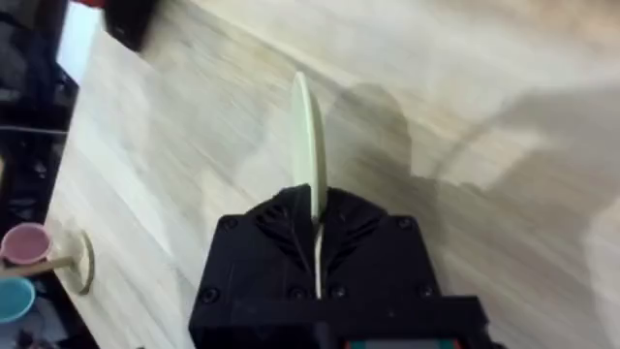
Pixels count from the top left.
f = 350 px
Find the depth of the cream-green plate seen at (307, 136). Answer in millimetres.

Close to 180 millimetres.

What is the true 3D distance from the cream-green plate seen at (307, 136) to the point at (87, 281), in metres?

Best guess: 0.517 metres.

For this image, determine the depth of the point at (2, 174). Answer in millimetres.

I'd say 915 millimetres.

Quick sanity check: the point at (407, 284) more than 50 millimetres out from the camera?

yes

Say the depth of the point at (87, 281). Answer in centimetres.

52.8 centimetres, roughly.

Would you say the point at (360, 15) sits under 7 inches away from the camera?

no

